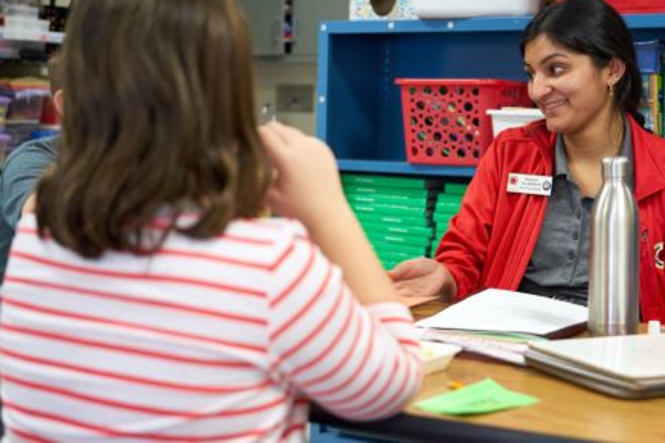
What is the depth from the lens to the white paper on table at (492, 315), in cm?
183.4
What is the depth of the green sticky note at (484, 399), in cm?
133.7
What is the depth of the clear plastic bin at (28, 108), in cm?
470.7
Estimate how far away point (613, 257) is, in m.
1.677
